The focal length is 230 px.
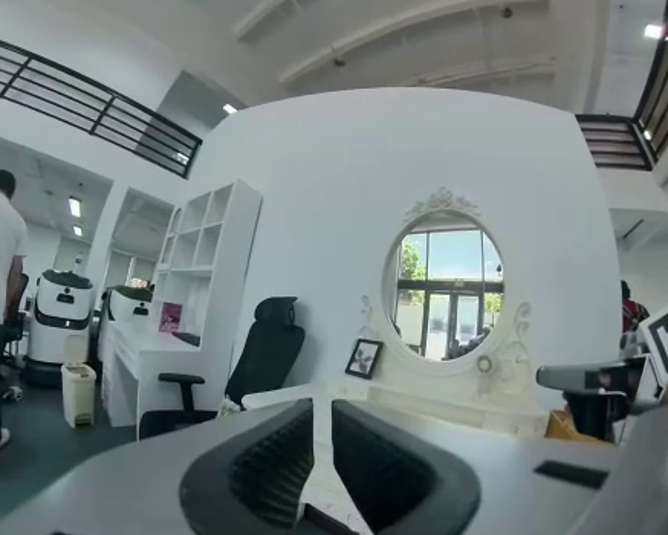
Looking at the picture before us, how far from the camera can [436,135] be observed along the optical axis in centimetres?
100.8

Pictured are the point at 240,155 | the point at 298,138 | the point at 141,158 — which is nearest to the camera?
the point at 298,138

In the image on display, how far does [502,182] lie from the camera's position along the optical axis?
2.557ft

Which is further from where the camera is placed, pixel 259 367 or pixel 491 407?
pixel 259 367

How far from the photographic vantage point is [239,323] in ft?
4.775

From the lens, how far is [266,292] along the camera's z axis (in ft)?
4.548

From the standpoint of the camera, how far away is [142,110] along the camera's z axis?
2.689 m

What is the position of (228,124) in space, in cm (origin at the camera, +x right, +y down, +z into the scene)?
(-151.4, -211.9, 292.0)

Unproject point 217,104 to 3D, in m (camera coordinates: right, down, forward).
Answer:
(-2.394, -3.478, 4.015)

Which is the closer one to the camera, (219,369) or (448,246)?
(448,246)

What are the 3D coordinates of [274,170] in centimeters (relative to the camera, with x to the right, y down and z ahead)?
(-46.9, -78.1, 174.3)

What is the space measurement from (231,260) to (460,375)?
4.654ft

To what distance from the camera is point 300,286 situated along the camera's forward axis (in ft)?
4.078

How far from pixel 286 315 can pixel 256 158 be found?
1.667 m

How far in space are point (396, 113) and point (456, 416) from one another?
4.880 ft

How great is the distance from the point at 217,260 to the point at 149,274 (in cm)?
323.1

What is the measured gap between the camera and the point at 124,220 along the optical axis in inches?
118.50

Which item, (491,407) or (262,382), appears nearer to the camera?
(491,407)

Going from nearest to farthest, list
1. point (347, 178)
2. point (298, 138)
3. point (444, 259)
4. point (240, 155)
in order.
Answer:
point (444, 259), point (347, 178), point (298, 138), point (240, 155)

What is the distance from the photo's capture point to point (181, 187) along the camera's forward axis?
320.3 cm

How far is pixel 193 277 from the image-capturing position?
69.40 inches

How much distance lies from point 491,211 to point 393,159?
556mm

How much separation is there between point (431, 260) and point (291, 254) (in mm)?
798
